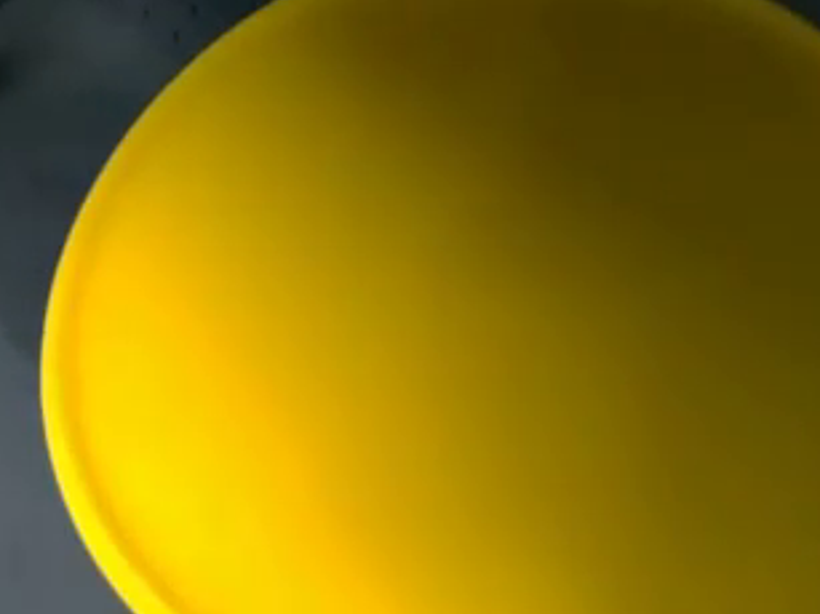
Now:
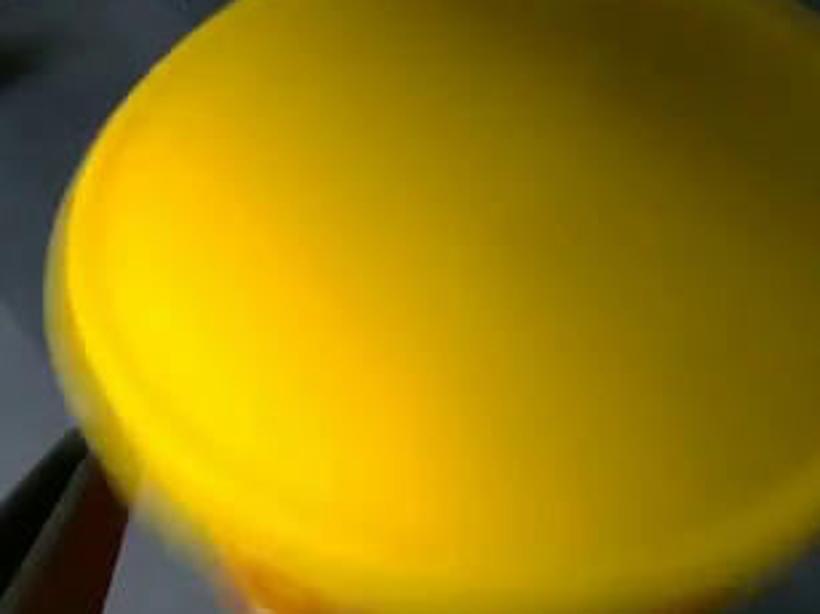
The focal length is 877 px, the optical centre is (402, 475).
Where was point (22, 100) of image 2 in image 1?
out of view
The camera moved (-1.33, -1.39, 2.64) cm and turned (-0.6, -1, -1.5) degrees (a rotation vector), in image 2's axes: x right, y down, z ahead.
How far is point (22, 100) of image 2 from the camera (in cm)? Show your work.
In image 1: out of view, so can't triangulate
Depth by eye ≈ 39.0 cm
